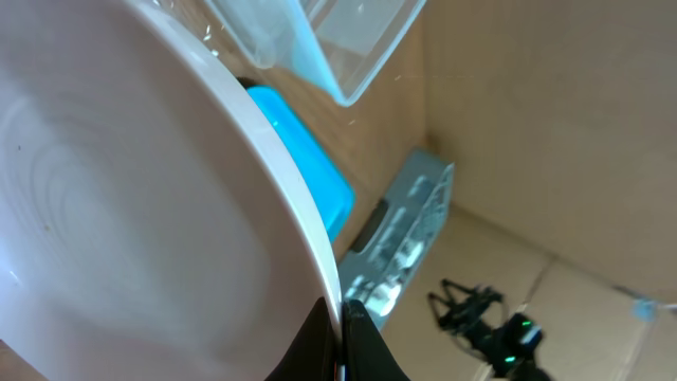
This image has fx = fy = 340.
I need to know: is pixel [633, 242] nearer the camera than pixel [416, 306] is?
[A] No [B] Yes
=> B
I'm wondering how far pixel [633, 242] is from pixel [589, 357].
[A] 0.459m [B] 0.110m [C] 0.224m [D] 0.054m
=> A
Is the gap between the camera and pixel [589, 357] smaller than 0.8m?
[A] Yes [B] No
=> B
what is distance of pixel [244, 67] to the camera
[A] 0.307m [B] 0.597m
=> A
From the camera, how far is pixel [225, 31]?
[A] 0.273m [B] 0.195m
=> A
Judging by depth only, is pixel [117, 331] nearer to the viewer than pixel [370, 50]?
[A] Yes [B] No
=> A
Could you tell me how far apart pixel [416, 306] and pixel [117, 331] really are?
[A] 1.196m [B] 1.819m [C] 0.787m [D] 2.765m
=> A
